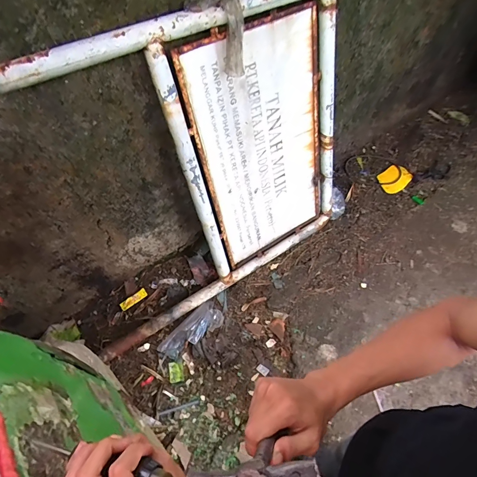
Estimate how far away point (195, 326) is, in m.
1.427
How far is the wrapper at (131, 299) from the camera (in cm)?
149.9
